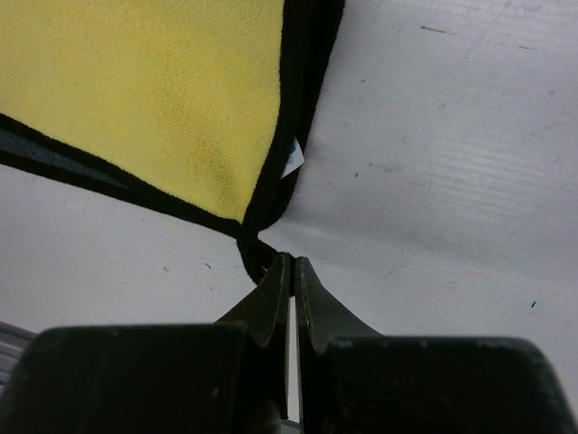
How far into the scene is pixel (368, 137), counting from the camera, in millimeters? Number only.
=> 161
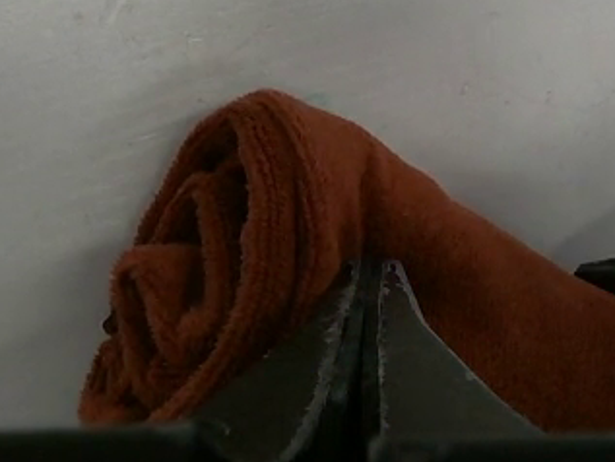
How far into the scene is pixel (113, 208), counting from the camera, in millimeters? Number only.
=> 163
